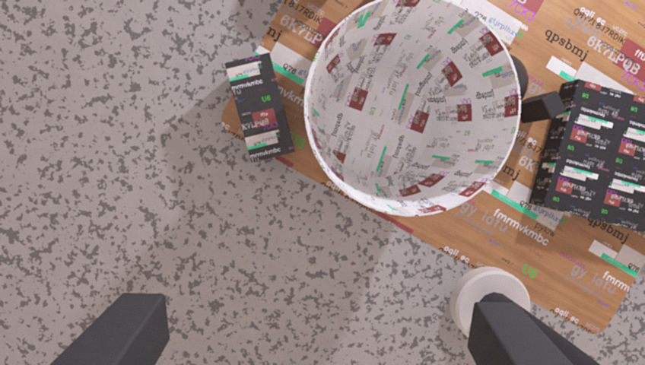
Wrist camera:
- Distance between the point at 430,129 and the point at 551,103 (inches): 5 inches
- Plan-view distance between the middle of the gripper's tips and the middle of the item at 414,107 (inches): 5 inches
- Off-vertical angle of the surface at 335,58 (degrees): 10°
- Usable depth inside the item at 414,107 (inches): 5 inches
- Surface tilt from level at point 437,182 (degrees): 80°
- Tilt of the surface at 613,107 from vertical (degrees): 90°
